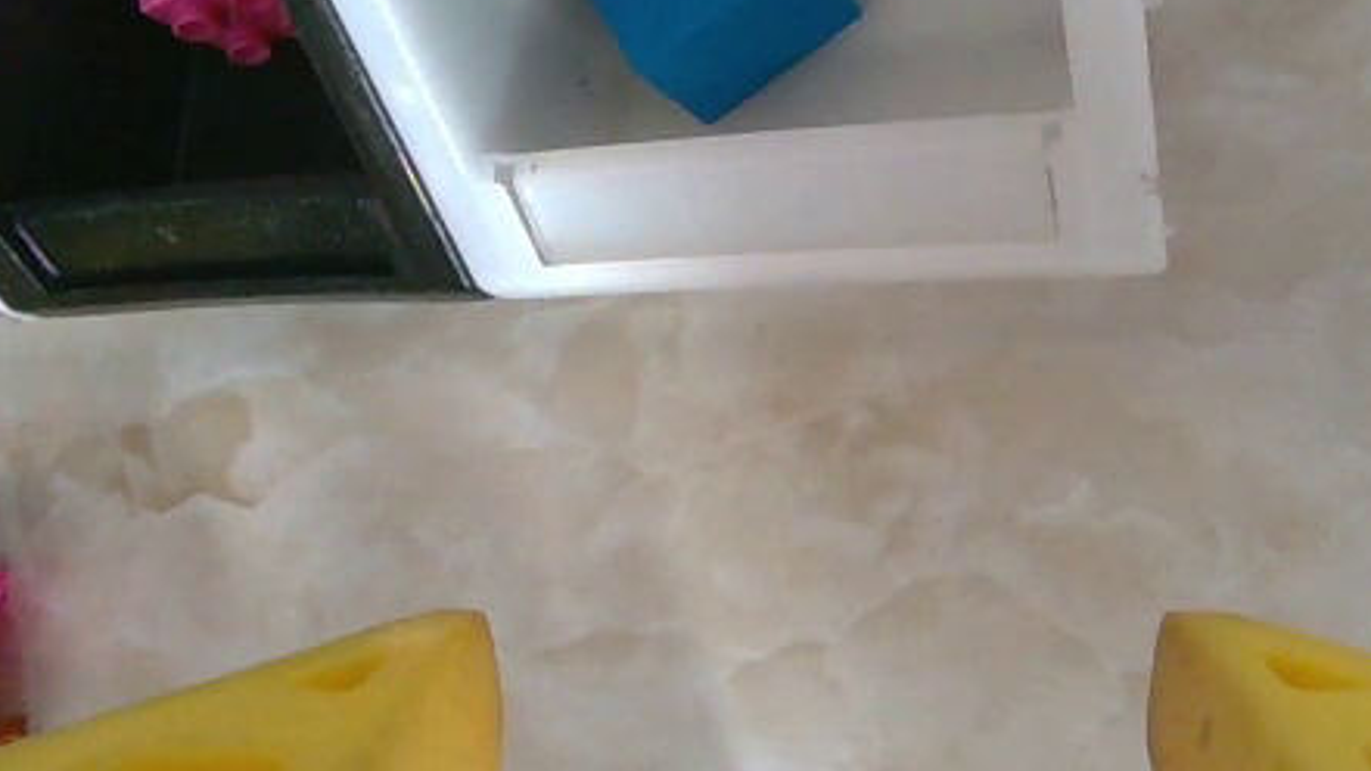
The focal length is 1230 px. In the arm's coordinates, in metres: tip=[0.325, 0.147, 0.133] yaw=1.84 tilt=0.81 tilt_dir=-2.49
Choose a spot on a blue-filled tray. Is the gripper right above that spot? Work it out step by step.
Blue-filled tray: at (757, 216)
Where the gripper would land: (1088, 614)
Gap right in the image ~ -0.042 m
Gap up in the image ~ 0.062 m
Image right, in the arm's axes = (cos(yaw), sin(yaw)) = (cos(1.84), sin(1.84)) = (-0.266, 0.964)
Image up, in the arm's axes = (-sin(yaw), cos(yaw)) = (-0.964, -0.266)
Move = gap right * image right + gap up * image up = -0.042 * (-0.266, 0.964) + 0.062 * (-0.964, -0.266) = (-0.049, -0.057) m
Target = tip + move = (0.325, 0.147) + (-0.049, -0.057) = (0.276, 0.090) m
Length of the move = sqrt((-0.049)**2 + (-0.057)**2) = 0.075 m
Lined up (within 0.02 m)? 0.075 >= 0.02, so no
